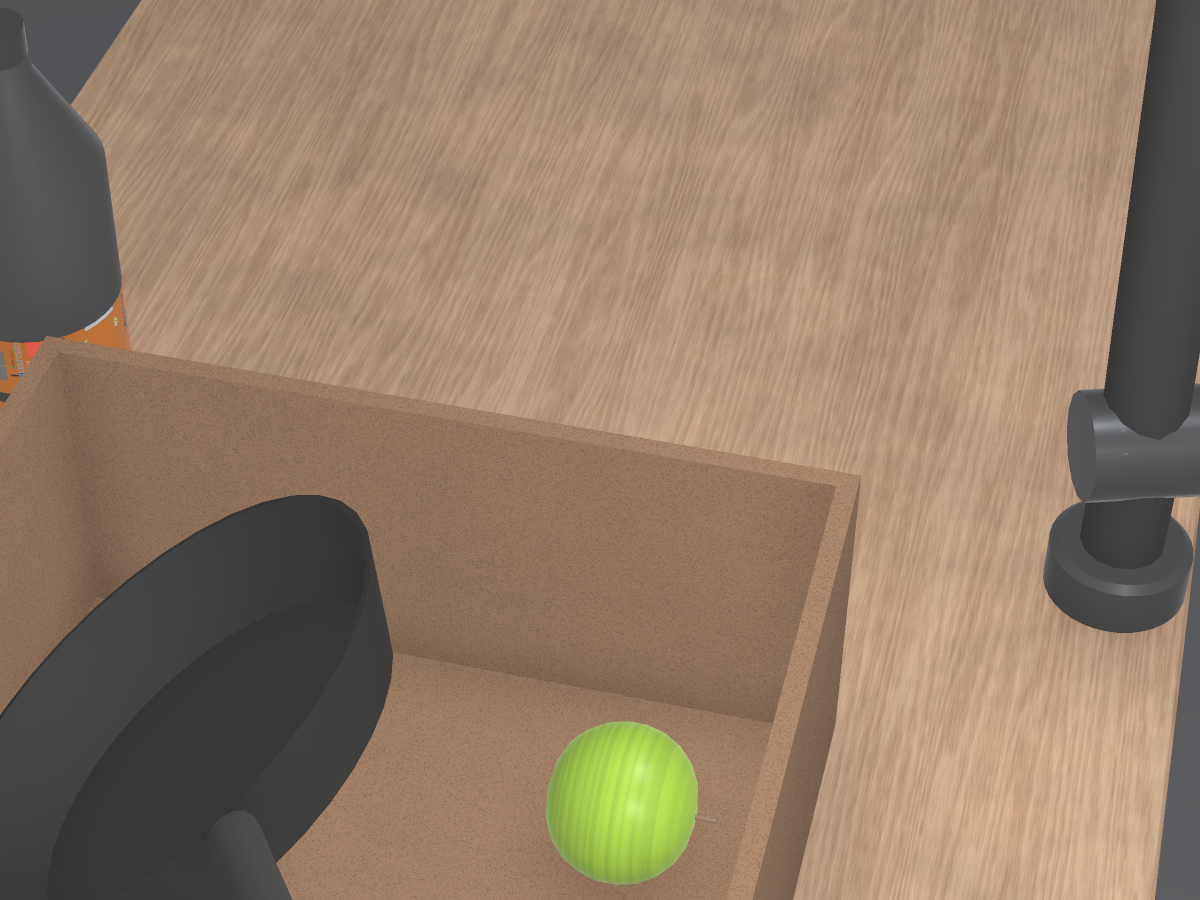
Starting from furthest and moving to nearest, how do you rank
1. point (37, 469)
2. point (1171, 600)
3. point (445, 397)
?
point (445, 397) > point (1171, 600) > point (37, 469)

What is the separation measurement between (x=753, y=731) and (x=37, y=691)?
0.353m

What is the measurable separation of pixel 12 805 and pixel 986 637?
19.94 inches

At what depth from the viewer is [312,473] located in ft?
4.346

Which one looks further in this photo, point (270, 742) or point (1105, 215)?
point (1105, 215)

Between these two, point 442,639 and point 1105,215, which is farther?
point 1105,215

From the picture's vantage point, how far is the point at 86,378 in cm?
131.9

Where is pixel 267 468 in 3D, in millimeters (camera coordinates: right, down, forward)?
(-162, 9, 1330)

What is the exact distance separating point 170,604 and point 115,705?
5.3cm

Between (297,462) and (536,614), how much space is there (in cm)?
14.1

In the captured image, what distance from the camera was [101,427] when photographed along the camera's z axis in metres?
1.339

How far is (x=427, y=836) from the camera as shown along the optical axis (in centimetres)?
130.7

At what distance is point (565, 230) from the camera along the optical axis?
166.6cm

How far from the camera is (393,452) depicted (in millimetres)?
1302

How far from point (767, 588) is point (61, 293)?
1.219 feet

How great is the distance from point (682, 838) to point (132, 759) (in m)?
0.253

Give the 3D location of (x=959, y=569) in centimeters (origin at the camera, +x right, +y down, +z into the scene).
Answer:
(19.1, 6.4, 145.1)

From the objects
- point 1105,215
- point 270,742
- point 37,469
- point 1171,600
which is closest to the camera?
point 270,742

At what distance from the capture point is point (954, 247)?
165.8 centimetres

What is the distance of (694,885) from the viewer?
1287 mm

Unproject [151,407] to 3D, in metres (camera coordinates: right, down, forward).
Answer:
(-0.218, -0.021, 1.322)

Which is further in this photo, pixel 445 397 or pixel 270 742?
pixel 445 397

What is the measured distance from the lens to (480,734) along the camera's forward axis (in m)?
1.356
